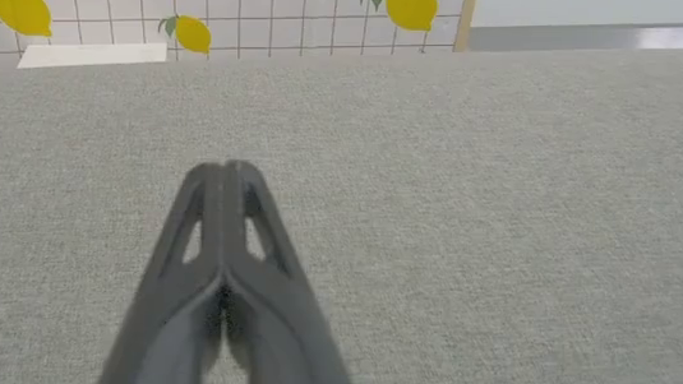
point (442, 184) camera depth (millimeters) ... 342
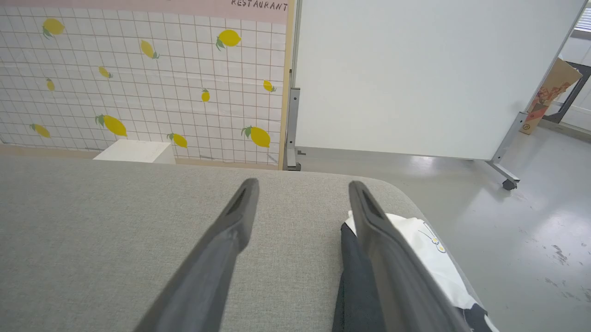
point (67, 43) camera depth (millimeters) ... 744
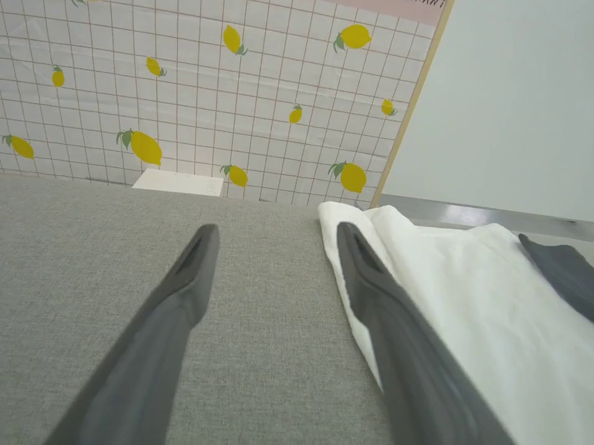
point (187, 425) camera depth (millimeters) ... 153
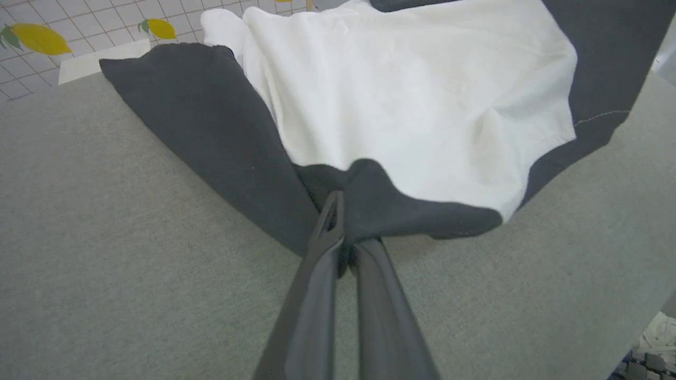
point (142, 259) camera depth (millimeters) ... 170
